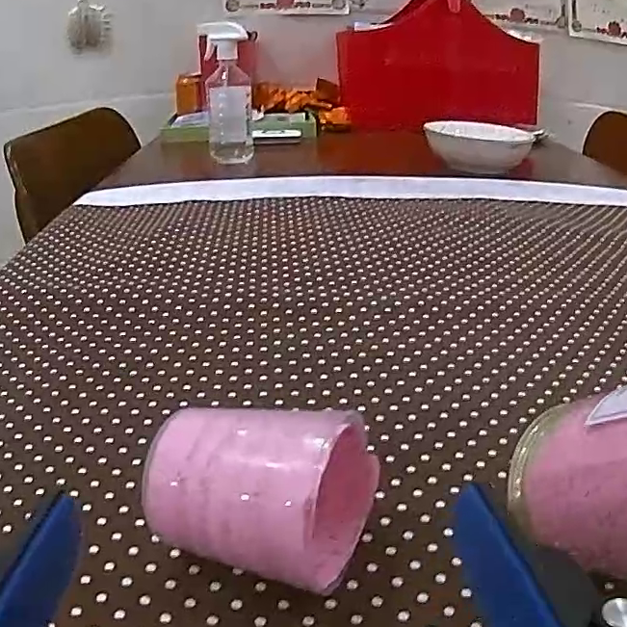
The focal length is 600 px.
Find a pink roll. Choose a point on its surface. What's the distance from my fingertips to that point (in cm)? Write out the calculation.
Where the fingertips would meet: at (263, 493), depth: about 13.1 cm
Pink roll: at (262, 499), depth: about 18.9 cm
Ahead = object depth - fingertip depth = 18.9 - 13.1 = 5.8 cm
Right of the fingertips: about 0.0 cm
Down from the fingertips: about 1.7 cm
Total distance = sqrt(ahead^2 + right^2 + down^2) = sqrt(5.8^2 + 0.0^2 + 1.7^2) = 6.0 cm
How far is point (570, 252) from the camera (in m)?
0.510
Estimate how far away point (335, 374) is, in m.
0.348
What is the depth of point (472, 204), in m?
0.643
